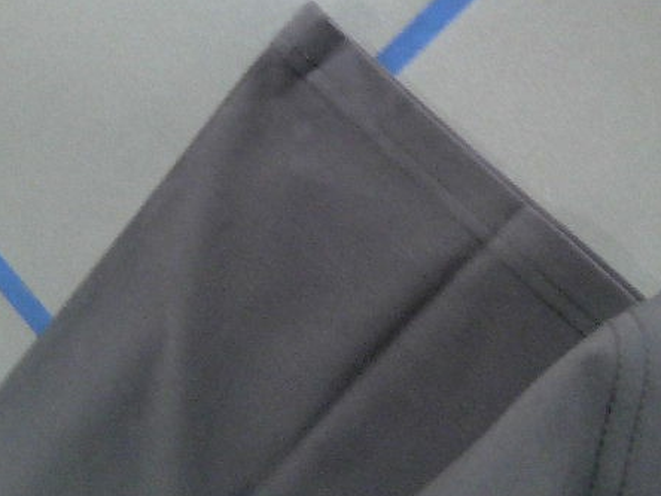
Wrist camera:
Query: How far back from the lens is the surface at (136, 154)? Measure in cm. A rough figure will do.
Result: 26
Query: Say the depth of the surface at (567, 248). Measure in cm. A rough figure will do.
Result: 23
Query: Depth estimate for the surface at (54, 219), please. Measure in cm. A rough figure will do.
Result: 26
